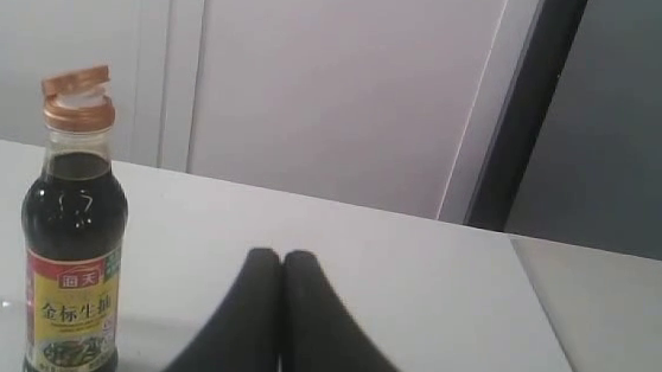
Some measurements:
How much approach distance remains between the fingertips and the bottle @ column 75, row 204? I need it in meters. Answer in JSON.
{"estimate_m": 0.228}

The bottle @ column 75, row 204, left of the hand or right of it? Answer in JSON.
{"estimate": "left"}

